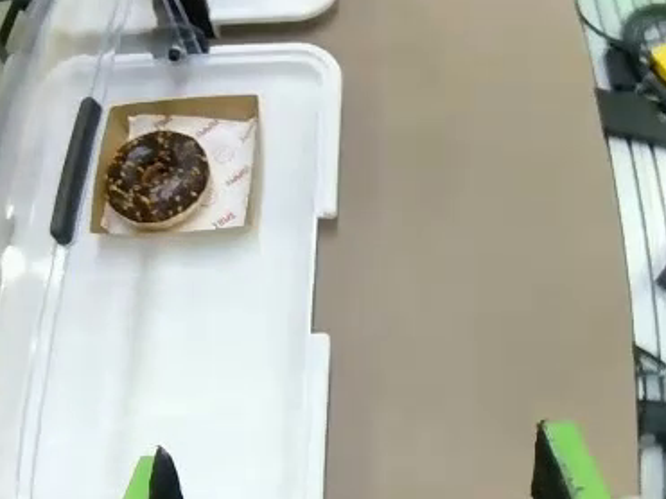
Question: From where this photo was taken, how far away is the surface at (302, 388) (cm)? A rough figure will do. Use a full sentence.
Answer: The estimated depth of the surface at (302, 388) from the camera is 48 cm.

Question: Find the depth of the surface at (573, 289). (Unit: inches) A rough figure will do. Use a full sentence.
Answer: The surface at (573, 289) sits 20 in from the camera.

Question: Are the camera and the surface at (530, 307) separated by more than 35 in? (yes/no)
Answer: no

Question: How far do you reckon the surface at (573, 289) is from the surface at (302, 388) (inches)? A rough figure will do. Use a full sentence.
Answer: Going straight from the surface at (573, 289) to the surface at (302, 388) covers 9 in.

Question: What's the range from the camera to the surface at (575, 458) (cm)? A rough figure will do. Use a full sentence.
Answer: The estimated depth of the surface at (575, 458) from the camera is 12 cm.

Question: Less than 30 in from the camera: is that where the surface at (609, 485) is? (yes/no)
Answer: yes

